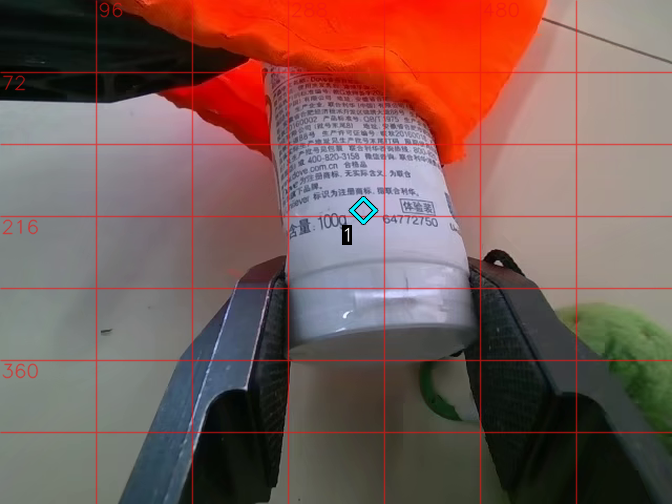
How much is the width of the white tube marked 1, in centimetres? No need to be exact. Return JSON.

{"answer_cm": 4}

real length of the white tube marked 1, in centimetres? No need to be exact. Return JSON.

{"answer_cm": 6}

